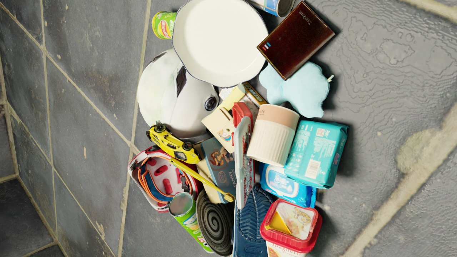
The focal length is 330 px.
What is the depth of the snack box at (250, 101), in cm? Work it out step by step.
Edge pixels: (220, 90), (256, 116)
True span ≈ 10.5 cm
Apparent span = √((256 - 220)² + (116 - 90)²) = 44 px
Depth = focal length × true span / apparent span = 330 × 10.5 / 44 = 78.8 cm
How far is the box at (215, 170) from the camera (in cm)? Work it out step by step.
Edge pixels: (212, 137), (220, 203)
True span ≈ 17.4 cm
Apparent span = √((220 - 212)² + (203 - 137)²) = 66 px
Depth = focal length × true span / apparent span = 330 × 17.4 / 66 = 87.0 cm
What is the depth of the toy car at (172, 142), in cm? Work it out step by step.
Edge pixels: (149, 129), (199, 161)
True span ≈ 14.7 cm
Apparent span = √((199 - 149)² + (161 - 129)²) = 59 px
Depth = focal length × true span / apparent span = 330 × 14.7 / 59 = 82.2 cm
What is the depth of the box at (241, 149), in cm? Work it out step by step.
Edge pixels: (239, 102), (244, 207)
True span ≈ 23.1 cm
Apparent span = √((244 - 239)² + (207 - 102)²) = 105 px
Depth = focal length × true span / apparent span = 330 × 23.1 / 105 = 72.6 cm
